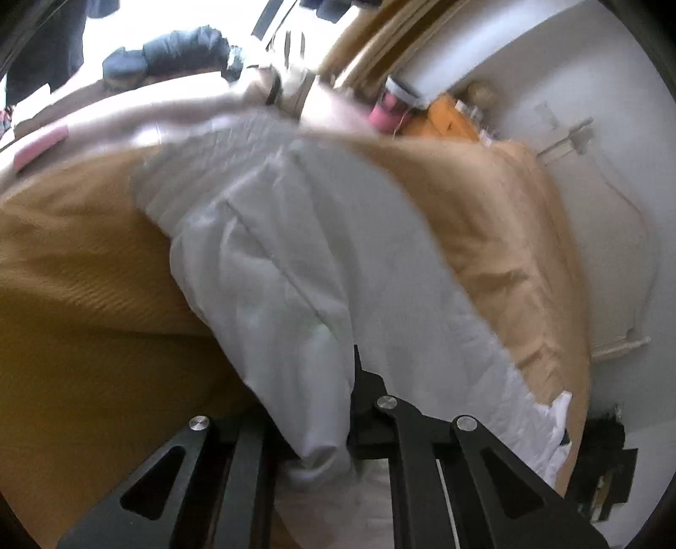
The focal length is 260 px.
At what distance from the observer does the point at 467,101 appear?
3.726ft

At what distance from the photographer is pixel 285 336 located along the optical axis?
79 mm

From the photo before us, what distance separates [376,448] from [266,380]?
1.60 inches

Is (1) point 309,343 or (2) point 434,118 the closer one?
(1) point 309,343

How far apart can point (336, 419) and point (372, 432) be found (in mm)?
12

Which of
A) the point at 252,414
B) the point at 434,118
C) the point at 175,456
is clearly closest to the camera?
the point at 175,456

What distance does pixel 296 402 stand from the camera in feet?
0.243

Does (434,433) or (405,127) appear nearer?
(434,433)

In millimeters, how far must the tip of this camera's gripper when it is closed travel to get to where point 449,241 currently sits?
237

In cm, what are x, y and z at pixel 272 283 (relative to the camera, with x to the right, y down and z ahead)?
(-2.0, 0.0, 8.1)

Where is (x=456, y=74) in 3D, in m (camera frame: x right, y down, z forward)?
(0.737, -1.262, 1.065)

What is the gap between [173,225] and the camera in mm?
90

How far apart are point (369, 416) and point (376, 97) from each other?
1.733 meters

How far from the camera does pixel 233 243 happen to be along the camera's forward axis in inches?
3.23

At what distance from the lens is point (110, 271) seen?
0.276ft

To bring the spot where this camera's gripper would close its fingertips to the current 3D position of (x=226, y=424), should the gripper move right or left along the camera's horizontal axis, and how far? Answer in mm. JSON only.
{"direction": "left", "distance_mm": 35}

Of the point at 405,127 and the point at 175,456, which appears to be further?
the point at 405,127

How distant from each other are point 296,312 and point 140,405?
0.088 meters

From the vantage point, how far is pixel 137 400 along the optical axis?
0.083 m

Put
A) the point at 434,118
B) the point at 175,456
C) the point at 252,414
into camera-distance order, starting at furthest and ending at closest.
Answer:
the point at 434,118 → the point at 252,414 → the point at 175,456

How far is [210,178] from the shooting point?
0.314 ft

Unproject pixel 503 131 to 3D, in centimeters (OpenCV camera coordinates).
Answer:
(108.7, -96.8, 119.7)

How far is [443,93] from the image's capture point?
1.196 m

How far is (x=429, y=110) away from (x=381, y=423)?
1.557 m

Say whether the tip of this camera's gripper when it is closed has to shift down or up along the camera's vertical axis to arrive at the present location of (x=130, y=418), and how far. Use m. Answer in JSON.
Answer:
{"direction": "down", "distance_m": 0.027}

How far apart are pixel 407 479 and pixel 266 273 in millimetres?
73

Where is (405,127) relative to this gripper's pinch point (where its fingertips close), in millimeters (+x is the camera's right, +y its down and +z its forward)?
(408, -922, 1132)
